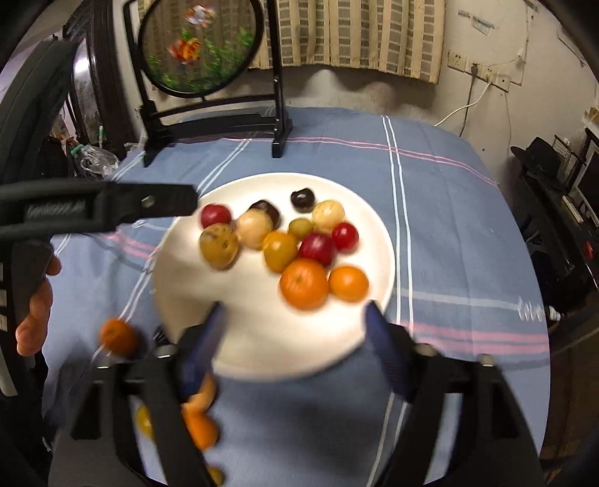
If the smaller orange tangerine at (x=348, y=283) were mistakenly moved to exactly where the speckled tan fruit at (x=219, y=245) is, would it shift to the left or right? left
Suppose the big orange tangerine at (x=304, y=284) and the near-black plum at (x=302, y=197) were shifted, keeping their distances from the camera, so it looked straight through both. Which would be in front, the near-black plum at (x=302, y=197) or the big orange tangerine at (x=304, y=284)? the big orange tangerine
